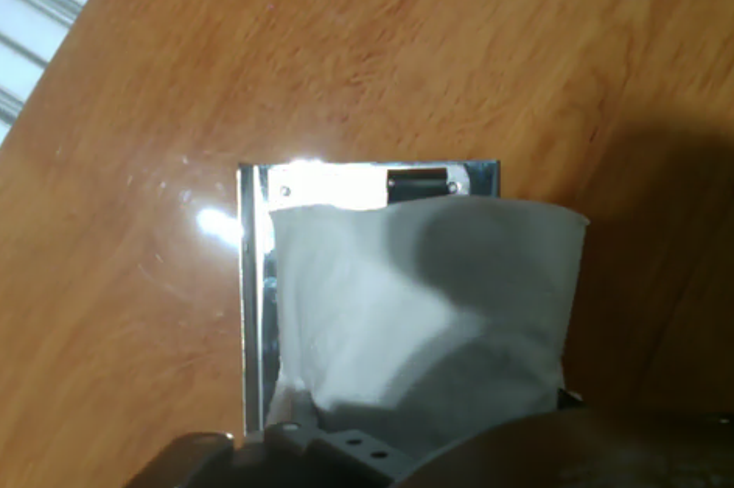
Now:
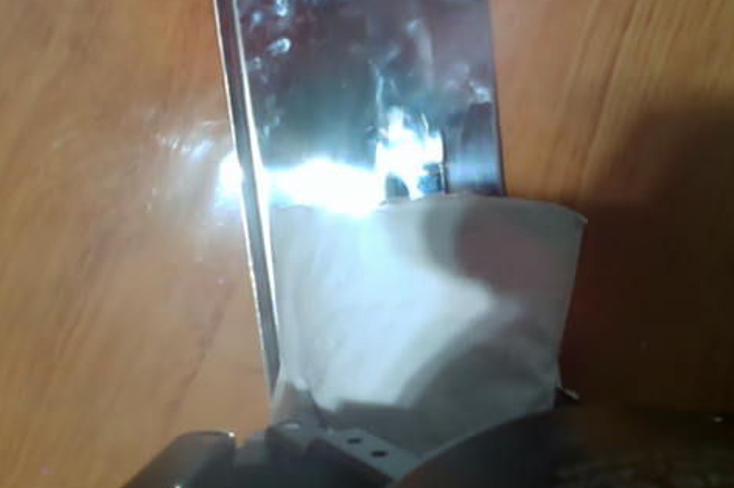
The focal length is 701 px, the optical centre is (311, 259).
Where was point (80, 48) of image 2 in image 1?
[154, 246]
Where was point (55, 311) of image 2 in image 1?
out of view
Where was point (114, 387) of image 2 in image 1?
out of view
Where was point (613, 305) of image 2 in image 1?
out of view
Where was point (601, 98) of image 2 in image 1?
[647, 364]
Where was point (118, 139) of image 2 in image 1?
[179, 337]
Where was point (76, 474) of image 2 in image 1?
out of view
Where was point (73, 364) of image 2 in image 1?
out of view
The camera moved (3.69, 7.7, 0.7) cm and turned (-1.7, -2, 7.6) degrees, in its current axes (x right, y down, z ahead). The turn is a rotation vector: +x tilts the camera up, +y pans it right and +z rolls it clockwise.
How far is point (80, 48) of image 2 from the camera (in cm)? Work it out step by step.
Match in image 1: (154, 246)
Lens distortion: small
Without the rotation = (154, 246) rotated by (1.7, 2, -7.6) degrees = (178, 245)
Disparity in y = 245 - 48 = 197 px
Pixels from centre = 245 - 259 = -14 px
Depth = (focal length * move down - pixels from centre * move ahead) / disparity = (701 * 7.7 - (-14) * 0.7) / 197 = (5397.7 - (-9.8)) / 197 = 5407.5 / 197 = 27.4 cm
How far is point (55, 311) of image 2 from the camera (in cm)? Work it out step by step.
Match in image 1: out of view, so can't triangulate
Depth by eye: about 28.4 cm
